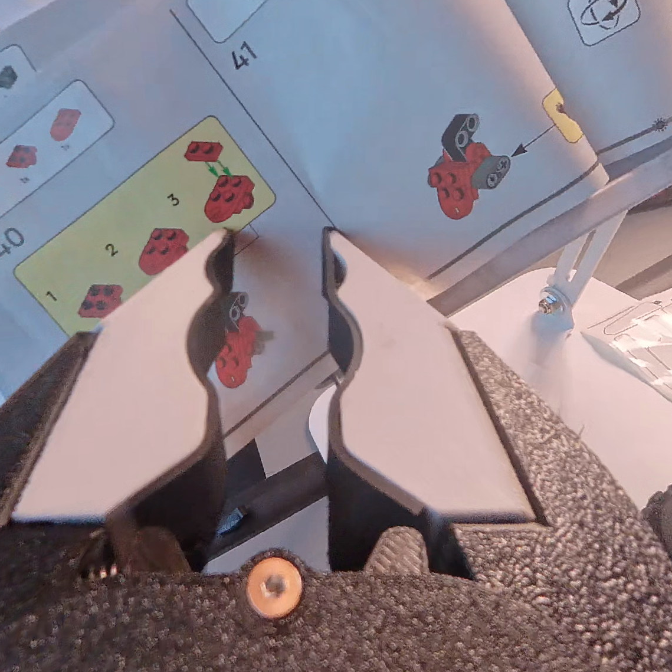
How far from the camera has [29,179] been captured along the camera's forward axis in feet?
0.416

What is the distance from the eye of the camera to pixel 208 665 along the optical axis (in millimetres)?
49

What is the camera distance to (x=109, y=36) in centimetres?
12.3

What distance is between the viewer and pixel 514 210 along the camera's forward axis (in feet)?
0.491

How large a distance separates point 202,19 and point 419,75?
0.066 metres

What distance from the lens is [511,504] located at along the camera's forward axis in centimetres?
7.1

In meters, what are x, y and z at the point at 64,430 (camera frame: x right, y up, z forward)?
(-0.043, -0.014, 0.072)

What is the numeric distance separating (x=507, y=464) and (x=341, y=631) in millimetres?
36

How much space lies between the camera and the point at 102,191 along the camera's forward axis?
13.0 cm

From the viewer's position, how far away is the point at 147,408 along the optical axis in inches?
3.05

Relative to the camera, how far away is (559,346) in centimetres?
32.1

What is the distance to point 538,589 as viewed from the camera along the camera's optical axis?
62 millimetres

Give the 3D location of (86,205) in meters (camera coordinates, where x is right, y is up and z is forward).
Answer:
(-0.075, 0.040, 0.131)

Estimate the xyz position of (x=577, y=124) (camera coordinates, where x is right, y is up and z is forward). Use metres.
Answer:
(0.078, 0.071, 0.157)

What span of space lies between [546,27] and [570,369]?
212mm
